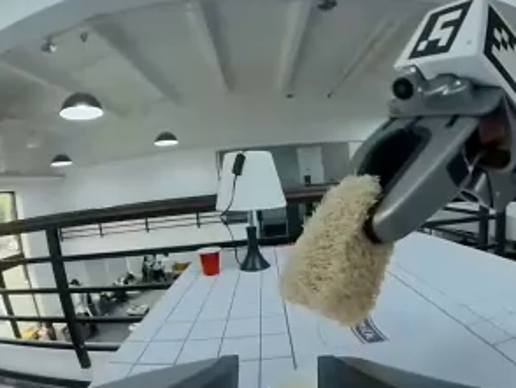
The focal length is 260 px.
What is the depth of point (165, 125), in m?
6.16
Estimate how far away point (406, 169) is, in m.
0.16
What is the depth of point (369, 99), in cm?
681.2
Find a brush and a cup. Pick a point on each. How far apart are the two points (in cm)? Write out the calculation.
Brush: at (334, 274), depth ≈ 15.2 cm
Cup: at (209, 258), depth ≈ 78.9 cm
Gap in the image plane ≈ 25.1 cm
Depth gap = 78.9 - 15.2 = 63.7 cm
Distance = sqrt(gap in the image plane^2 + depth gap^2) = sqrt(25.1^2 + 63.7^2) = 68.5 cm
